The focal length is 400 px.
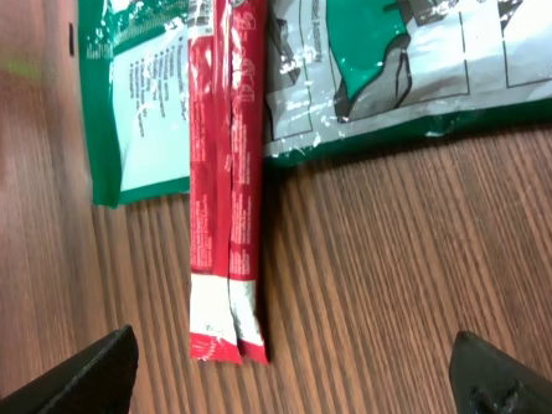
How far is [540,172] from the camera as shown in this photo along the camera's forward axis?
0.108 metres

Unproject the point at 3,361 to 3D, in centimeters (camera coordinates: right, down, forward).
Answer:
(-15.4, 8.8, 23.4)

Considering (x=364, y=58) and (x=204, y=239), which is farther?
(x=204, y=239)

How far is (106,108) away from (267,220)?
9.7cm

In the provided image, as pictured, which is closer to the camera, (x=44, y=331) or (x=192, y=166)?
(x=192, y=166)

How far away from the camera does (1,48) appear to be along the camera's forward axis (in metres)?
0.256

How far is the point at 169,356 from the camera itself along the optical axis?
0.172m

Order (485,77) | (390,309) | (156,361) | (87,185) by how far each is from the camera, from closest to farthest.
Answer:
(485,77)
(390,309)
(156,361)
(87,185)

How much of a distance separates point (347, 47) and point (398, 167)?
4.1cm

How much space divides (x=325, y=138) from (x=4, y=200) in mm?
212

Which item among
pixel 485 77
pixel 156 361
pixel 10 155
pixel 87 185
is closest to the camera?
pixel 485 77

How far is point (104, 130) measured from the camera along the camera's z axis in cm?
18.6

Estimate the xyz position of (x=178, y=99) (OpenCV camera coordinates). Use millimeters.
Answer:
(-39, -43, 161)

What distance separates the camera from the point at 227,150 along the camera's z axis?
13.7cm

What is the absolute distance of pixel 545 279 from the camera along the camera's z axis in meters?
0.106

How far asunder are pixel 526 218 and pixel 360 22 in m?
0.075

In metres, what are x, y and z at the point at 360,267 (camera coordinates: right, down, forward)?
(0.028, 0.020, 0.132)

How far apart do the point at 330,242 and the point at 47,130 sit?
17.8 cm

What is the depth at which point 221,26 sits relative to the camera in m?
0.136

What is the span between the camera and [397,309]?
4.94 inches

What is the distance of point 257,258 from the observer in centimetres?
14.1

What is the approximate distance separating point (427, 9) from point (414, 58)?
15 millimetres

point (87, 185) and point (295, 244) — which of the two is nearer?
point (295, 244)
